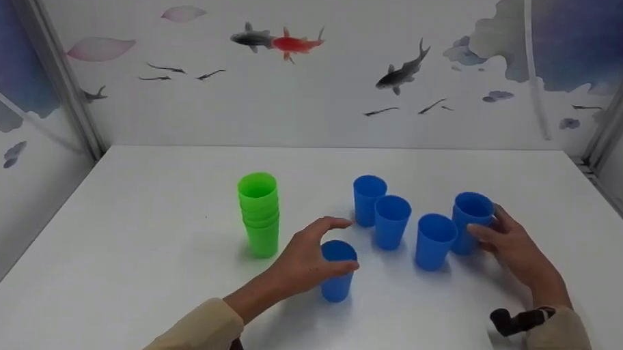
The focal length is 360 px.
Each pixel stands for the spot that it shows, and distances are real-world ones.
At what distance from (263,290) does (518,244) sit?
386mm

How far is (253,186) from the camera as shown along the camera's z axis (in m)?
0.56

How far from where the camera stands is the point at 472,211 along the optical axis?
0.58m

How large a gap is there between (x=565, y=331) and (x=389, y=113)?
0.52 meters

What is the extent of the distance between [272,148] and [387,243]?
1.259 ft

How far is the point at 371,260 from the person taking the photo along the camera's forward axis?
0.64 metres

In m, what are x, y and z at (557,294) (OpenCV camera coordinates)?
(0.339, 0.163, 0.506)

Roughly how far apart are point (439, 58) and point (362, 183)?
0.32 metres

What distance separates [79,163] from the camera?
853 millimetres

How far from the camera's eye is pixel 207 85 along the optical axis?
801mm

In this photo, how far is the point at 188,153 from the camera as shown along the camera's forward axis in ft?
2.91

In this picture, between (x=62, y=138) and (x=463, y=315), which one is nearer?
(x=463, y=315)

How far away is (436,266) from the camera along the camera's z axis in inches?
24.15

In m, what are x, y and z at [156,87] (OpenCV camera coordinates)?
(-0.347, -0.198, 0.810)

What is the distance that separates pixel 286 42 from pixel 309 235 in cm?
42.6

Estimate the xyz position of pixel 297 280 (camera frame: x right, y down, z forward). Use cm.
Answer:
(-1.7, 13.0, 46.3)

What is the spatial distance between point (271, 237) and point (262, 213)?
5.7 cm

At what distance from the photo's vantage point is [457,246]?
644mm

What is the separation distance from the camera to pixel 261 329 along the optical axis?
548mm
